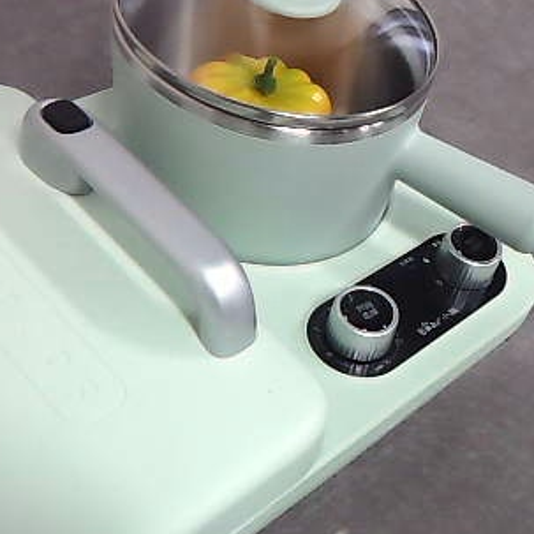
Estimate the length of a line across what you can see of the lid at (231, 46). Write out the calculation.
Actual span ≈ 15.1 cm
Edge pixels: (120, 46), (436, 46)
Span in pixels = 436 − 120 = 316 px
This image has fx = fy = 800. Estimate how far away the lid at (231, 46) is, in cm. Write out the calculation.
Distance = focal length × actual span / span in pixels = 800 × 15.1 / 316 = 38.2 cm
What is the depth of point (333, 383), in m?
0.374
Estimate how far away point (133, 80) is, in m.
0.358
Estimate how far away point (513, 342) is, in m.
0.491
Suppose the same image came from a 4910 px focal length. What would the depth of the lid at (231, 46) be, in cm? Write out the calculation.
Distance = focal length × actual span / span in pixels = 4910 × 15.1 / 316 = 234.6 cm
